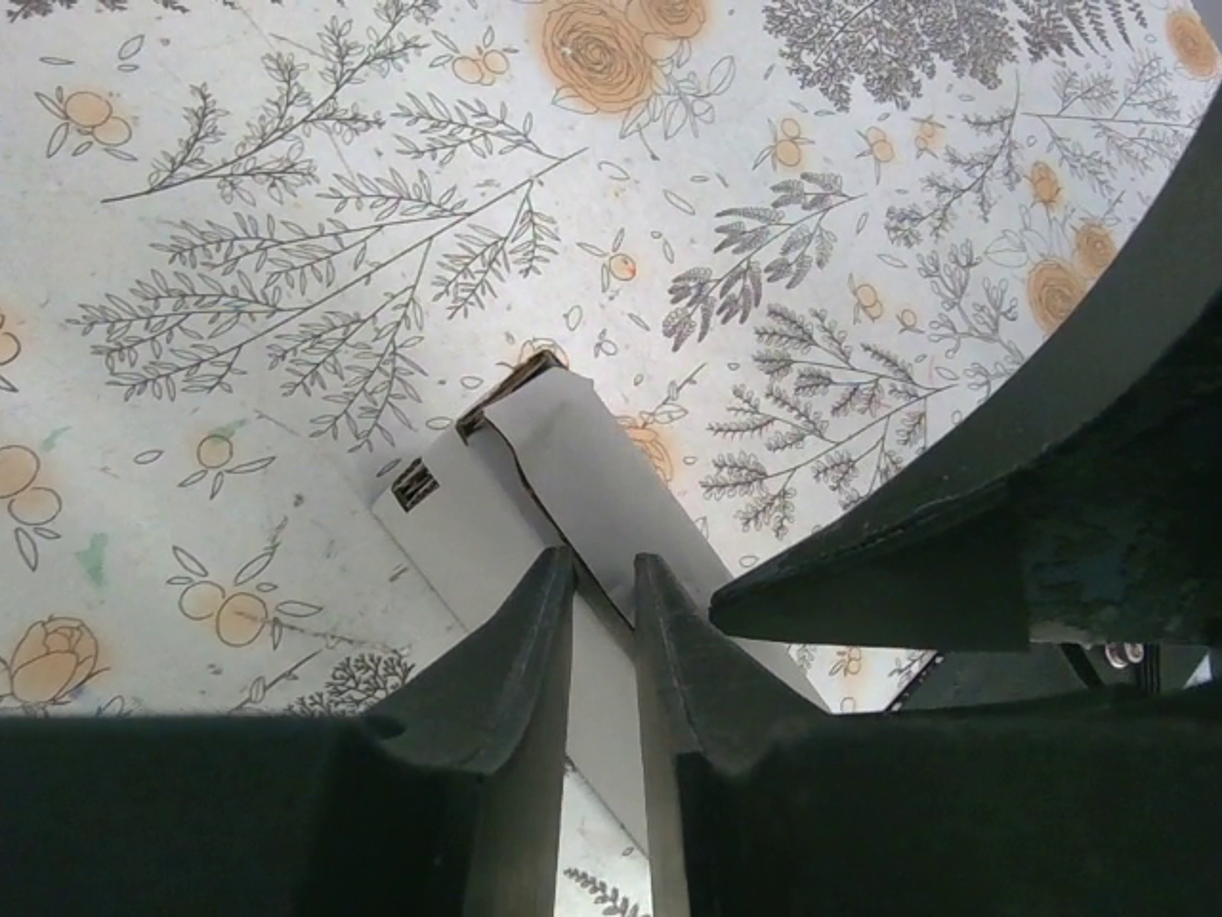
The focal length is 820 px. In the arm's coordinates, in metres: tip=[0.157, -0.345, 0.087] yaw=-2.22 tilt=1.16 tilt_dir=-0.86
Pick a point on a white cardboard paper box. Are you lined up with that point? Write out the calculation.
White cardboard paper box: at (533, 478)
Spot straight below the gripper: (604, 570)
Offset right in the picture ≈ -0.014 m
Offset up in the picture ≈ 0.016 m
Picture right, in the arm's axes = (cos(yaw), sin(yaw)) = (cos(-2.22), sin(-2.22)) = (-0.605, -0.797)
Picture up, in the arm's axes = (-sin(yaw), cos(yaw)) = (0.797, -0.605)
Move = offset right * picture right + offset up * picture up = -0.014 * (-0.605, -0.797) + 0.016 * (0.797, -0.605) = (0.021, 0.001) m
Target = tip + move = (0.157, -0.345) + (0.021, 0.001) = (0.178, -0.344) m
Distance to move = sqrt(0.021^2 + 0.001^2) = 0.021 m
Lined up (within 0.02 m)? 0.021 >= 0.02, so no
